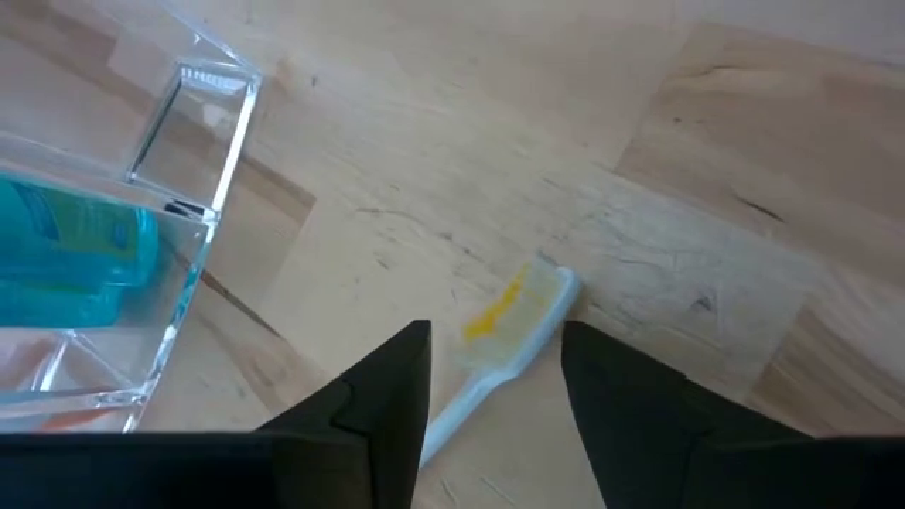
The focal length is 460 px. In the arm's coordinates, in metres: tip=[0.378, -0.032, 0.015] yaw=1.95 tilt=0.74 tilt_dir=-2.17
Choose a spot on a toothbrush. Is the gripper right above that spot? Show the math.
Toothbrush: pixel (504, 352)
Where the gripper would land: (510, 340)
Offset right in the image ≈ -0.002 m
Offset up in the image ≈ -0.003 m
Image right, in the arm's axes = (cos(yaw), sin(yaw)) = (cos(1.95), sin(1.95)) = (-0.370, 0.929)
Image up, in the arm's axes = (-sin(yaw), cos(yaw)) = (-0.929, -0.370)
Move = offset right × image right + offset up × image up = -0.002 × (-0.370, 0.929) + (-0.003) × (-0.929, -0.370) = (0.004, -0.001) m
Target = tip + move = (0.378, -0.032) + (0.004, -0.001) = (0.382, -0.033) m
Length of the move = √(0.004² + (-0.001)²) = 0.004 m
Lined up (within 0.02 m)? 0.004 < 0.02, so yes
